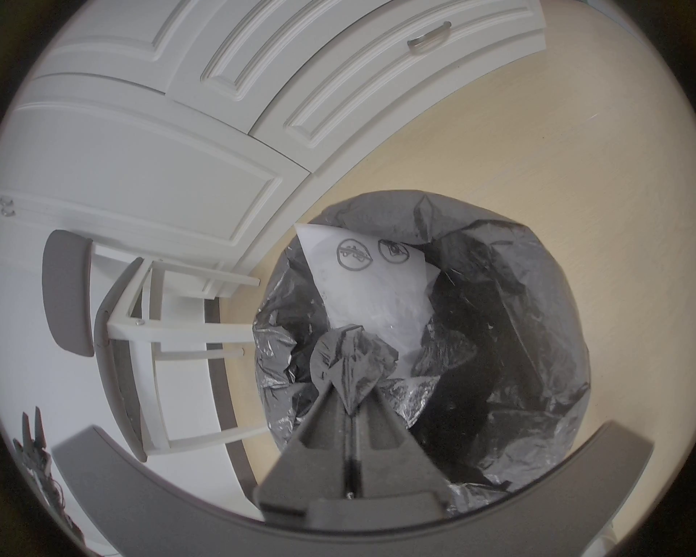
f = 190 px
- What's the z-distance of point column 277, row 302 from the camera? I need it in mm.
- It's roughly 159 mm from the lens.
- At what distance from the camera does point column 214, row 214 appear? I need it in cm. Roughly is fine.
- I'd say 43 cm.
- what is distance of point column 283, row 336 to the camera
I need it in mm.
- Around 155 mm.
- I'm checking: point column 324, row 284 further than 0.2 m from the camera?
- no
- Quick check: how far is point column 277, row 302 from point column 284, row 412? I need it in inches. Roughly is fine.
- My estimate is 4 in.
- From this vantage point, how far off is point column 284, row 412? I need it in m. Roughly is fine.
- About 0.14 m from the camera.
